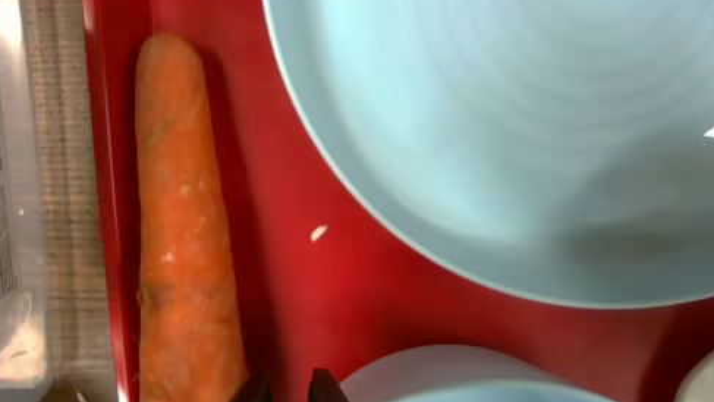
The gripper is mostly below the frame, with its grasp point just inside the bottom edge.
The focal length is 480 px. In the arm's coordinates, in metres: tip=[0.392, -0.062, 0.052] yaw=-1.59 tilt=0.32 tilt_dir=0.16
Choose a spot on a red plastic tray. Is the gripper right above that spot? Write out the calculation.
Red plastic tray: pixel (346, 301)
Where the gripper would land: (301, 304)
Offset right in the picture ~ 0.015 m
Offset up in the picture ~ 0.000 m
Picture right, in the arm's axes = (cos(yaw), sin(yaw)) = (cos(-1.59), sin(-1.59)) = (-0.019, -1.000)
Picture up, in the arm's axes = (-sin(yaw), cos(yaw)) = (1.000, -0.019)
Move = offset right * picture right + offset up * picture up = 0.015 * (-0.019, -1.000) + 0.000 * (1.000, -0.019) = (0.000, -0.015) m
New position = tip + move = (0.392, -0.062) + (0.000, -0.015) = (0.392, -0.077) m
Length of the move = sqrt(0.000**2 + (-0.015)**2) = 0.015 m
Lined up (within 0.02 m)? 0.015 < 0.02, so yes
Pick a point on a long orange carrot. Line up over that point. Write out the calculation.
Long orange carrot: pixel (194, 374)
Where the gripper would land: (301, 304)
Offset right in the picture ~ -0.027 m
Offset up in the picture ~ -0.011 m
Picture right, in the arm's axes = (cos(yaw), sin(yaw)) = (cos(-1.59), sin(-1.59)) = (-0.019, -1.000)
Picture up, in the arm's axes = (-sin(yaw), cos(yaw)) = (1.000, -0.019)
Move = offset right * picture right + offset up * picture up = -0.027 * (-0.019, -1.000) + (-0.011) * (1.000, -0.019) = (-0.010, 0.027) m
New position = tip + move = (0.392, -0.062) + (-0.010, 0.027) = (0.382, -0.035) m
Length of the move = sqrt((-0.010)**2 + 0.027**2) = 0.029 m
Lined up before the move (within 0.02 m)? 0.029 >= 0.02, so no
